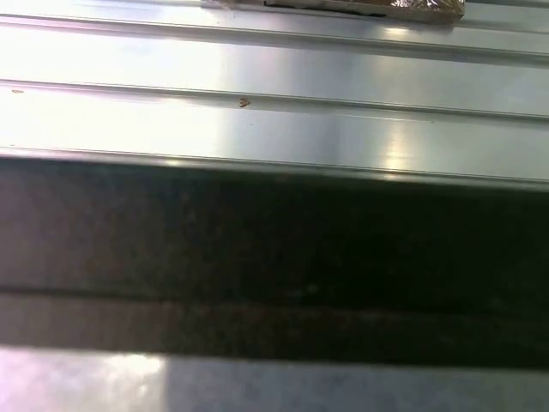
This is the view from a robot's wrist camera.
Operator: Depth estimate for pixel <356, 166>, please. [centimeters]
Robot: 19.8
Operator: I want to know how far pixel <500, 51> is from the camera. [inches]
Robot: 8.1
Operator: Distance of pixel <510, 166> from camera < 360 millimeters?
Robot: Yes.
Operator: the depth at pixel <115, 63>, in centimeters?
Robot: 20.0
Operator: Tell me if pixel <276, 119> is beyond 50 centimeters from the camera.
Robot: No.
